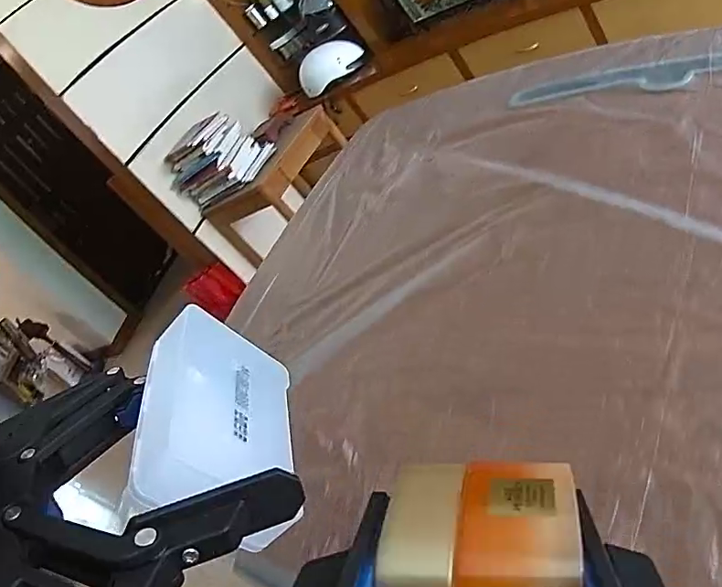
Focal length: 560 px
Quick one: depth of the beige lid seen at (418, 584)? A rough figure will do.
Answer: 85 mm
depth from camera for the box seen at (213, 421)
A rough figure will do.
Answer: 176 mm
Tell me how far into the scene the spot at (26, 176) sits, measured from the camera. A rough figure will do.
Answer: 3024 mm
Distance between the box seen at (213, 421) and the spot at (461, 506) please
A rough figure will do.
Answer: 104 mm
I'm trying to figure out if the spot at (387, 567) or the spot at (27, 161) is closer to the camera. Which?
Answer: the spot at (387, 567)
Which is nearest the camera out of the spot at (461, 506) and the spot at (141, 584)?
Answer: the spot at (461, 506)
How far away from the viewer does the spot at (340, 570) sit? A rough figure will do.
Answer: 87 mm
